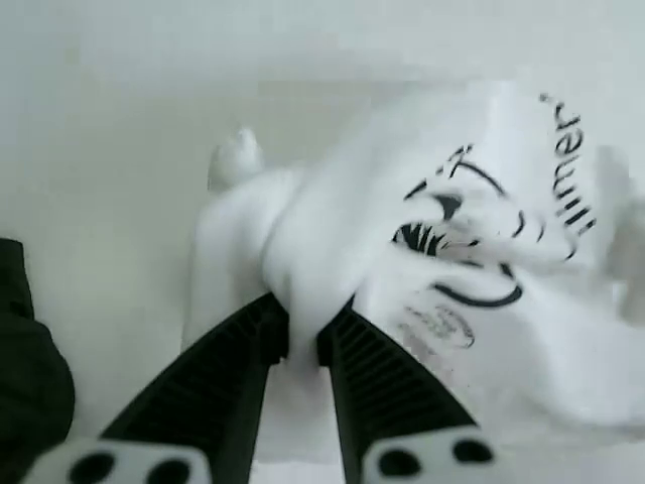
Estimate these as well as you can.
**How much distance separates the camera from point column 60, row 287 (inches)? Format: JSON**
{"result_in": 10.1}

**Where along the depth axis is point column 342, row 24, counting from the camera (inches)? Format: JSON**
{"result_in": 10.0}

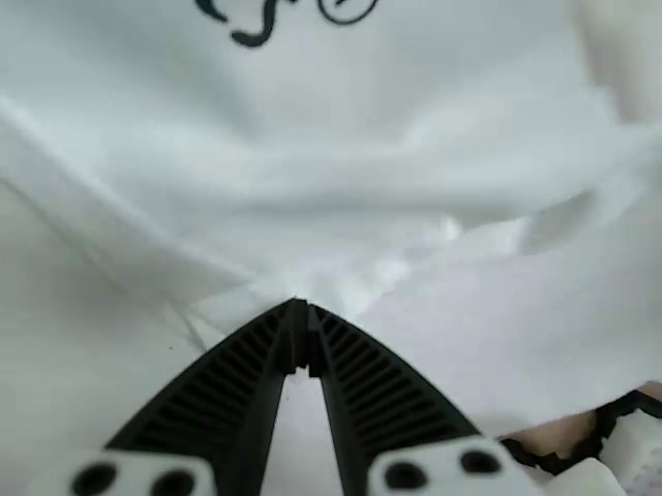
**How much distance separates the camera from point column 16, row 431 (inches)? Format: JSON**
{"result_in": 6.5}

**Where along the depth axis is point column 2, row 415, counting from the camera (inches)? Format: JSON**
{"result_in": 6.3}

